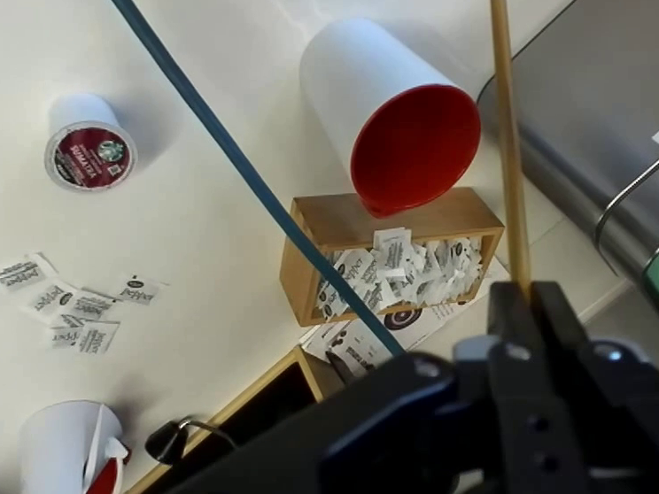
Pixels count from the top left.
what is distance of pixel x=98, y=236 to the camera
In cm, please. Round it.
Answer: 49 centimetres.
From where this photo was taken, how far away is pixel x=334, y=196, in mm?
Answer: That's 544 millimetres.
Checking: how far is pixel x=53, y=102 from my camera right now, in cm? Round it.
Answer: About 41 centimetres from the camera.
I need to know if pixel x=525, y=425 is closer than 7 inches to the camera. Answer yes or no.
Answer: Yes
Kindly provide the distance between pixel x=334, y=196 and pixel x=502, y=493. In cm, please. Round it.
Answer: Roughly 47 centimetres in a straight line.
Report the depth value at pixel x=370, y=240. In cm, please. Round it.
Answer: Around 51 centimetres.
